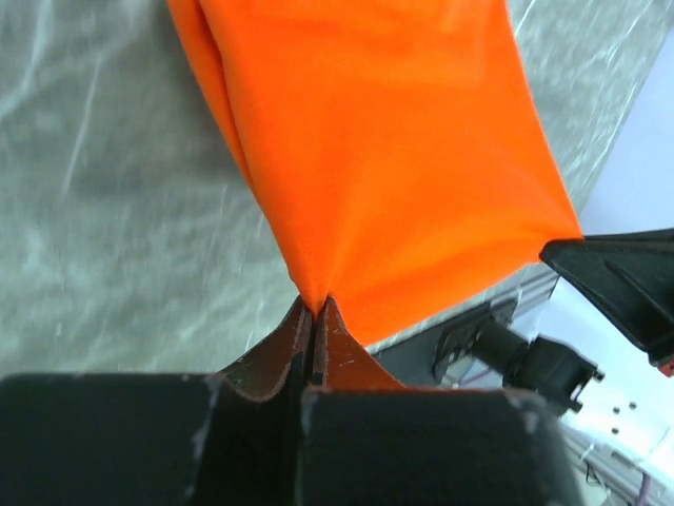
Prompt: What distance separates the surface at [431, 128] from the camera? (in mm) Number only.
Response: 216

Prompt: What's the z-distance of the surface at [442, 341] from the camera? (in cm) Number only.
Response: 51.6

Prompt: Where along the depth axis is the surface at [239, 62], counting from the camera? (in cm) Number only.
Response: 16.5

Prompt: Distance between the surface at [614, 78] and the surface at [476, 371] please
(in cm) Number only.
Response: 44.7

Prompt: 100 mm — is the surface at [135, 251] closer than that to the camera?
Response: No

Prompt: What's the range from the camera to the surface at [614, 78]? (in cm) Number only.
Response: 51.7

